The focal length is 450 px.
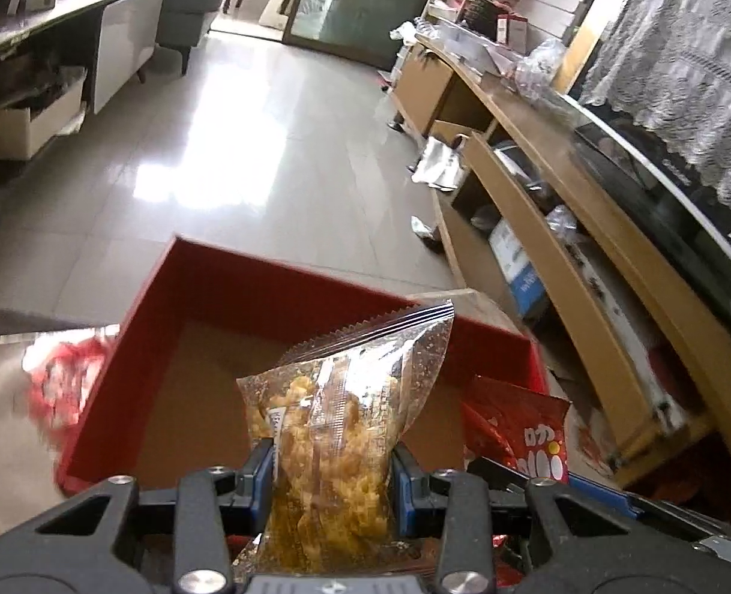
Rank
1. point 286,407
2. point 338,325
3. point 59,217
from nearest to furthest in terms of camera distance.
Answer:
point 286,407 < point 338,325 < point 59,217

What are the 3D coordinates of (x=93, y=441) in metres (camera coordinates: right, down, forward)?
(-0.132, 0.068, 0.180)

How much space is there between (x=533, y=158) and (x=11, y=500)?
739mm

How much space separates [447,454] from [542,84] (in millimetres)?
999

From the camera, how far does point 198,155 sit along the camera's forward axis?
1.04 m

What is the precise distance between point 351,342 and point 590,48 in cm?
102.1

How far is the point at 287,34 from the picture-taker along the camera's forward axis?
2.21 metres

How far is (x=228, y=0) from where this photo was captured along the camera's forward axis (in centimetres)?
259.4

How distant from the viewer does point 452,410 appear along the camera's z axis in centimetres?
34.4

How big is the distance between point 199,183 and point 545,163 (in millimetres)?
730

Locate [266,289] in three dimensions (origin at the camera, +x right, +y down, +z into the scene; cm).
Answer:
(-6.7, -0.6, 30.2)

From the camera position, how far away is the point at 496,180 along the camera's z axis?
2.531ft

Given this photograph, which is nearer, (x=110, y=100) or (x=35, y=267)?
(x=35, y=267)

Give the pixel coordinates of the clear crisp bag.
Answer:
(338,410)

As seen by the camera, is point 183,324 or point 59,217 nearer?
point 183,324

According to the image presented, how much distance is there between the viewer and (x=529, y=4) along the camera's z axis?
1304 mm

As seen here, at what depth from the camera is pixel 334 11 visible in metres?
2.23

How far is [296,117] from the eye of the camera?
1.41 meters
